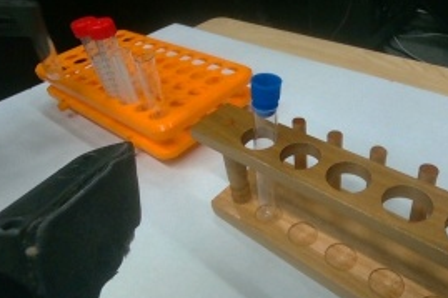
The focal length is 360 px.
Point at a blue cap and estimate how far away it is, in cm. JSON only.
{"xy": [267, 82], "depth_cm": 19.0}
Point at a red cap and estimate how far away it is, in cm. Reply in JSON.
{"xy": [102, 29], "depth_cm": 28.7}
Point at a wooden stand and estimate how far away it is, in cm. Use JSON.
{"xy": [352, 235], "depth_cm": 23.7}
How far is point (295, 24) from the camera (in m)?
1.66
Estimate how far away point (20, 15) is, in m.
0.28
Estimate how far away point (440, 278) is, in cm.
20.8
